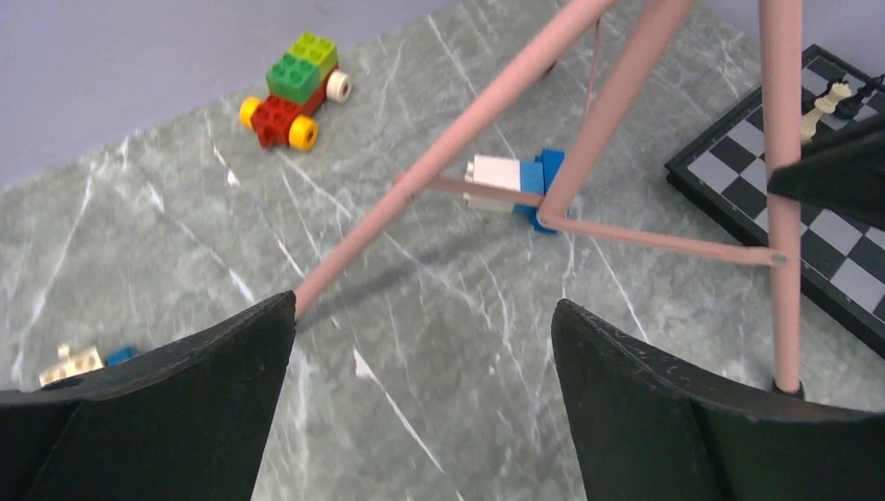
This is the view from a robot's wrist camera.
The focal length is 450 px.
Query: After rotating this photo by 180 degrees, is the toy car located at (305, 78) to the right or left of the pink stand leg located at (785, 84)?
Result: right
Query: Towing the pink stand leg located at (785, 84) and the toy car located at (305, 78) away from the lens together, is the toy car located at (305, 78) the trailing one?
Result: no
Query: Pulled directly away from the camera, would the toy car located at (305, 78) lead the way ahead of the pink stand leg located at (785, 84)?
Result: yes
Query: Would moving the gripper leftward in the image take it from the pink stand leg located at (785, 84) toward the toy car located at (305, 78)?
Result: yes
